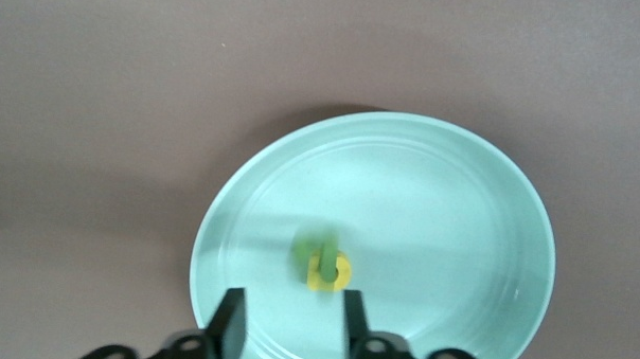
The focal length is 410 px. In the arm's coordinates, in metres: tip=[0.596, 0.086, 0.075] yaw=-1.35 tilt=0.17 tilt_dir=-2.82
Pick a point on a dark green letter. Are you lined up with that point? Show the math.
Dark green letter: pixel (307, 254)
Where the gripper would land: (299, 233)
Gap right in the image ≈ 0.005 m
Gap up in the image ≈ -0.014 m
Image right, in the arm's axes = (cos(yaw), sin(yaw)) = (cos(-1.35), sin(-1.35)) = (0.219, -0.976)
Image up, in the arm's axes = (-sin(yaw), cos(yaw)) = (0.976, 0.219)
Move = gap right × image right + gap up × image up = 0.005 × (0.219, -0.976) + (-0.014) × (0.976, 0.219) = (-0.013, -0.008) m
New position = tip + move = (0.596, 0.086) + (-0.013, -0.008) = (0.583, 0.078) m
Distance to move = √((-0.013)² + (-0.008)²) = 0.015 m
Lined up (within 0.02 m)? 0.015 < 0.02, so yes
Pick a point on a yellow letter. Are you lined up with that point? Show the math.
Yellow letter: pixel (343, 270)
Where the gripper would land: (299, 233)
Gap right in the image ≈ 0.025 m
Gap up in the image ≈ -0.020 m
Image right, in the arm's axes = (cos(yaw), sin(yaw)) = (cos(-1.35), sin(-1.35)) = (0.219, -0.976)
Image up, in the arm's axes = (-sin(yaw), cos(yaw)) = (0.976, 0.219)
Move = gap right × image right + gap up × image up = 0.025 × (0.219, -0.976) + (-0.020) × (0.976, 0.219) = (-0.014, -0.029) m
New position = tip + move = (0.596, 0.086) + (-0.014, -0.029) = (0.582, 0.057) m
Distance to move = √((-0.014)² + (-0.029)²) = 0.032 m
Lined up (within 0.02 m)? 0.032 ≥ 0.02, so no
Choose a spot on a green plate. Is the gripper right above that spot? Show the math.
Green plate: pixel (458, 216)
Where the gripper would land: (299, 233)
Gap right in the image ≈ 0.090 m
Gap up in the image ≈ 0.009 m
Image right, in the arm's axes = (cos(yaw), sin(yaw)) = (cos(-1.35), sin(-1.35)) = (0.219, -0.976)
Image up, in the arm's axes = (-sin(yaw), cos(yaw)) = (0.976, 0.219)
Move = gap right × image right + gap up × image up = 0.090 × (0.219, -0.976) + 0.009 × (0.976, 0.219) = (0.028, -0.086) m
New position = tip + move = (0.596, 0.086) + (0.028, -0.086) = (0.624, 0.000) m
Distance to move = √(0.028² + (-0.086)²) = 0.090 m
Lined up (within 0.02 m)? 0.090 ≥ 0.02, so no
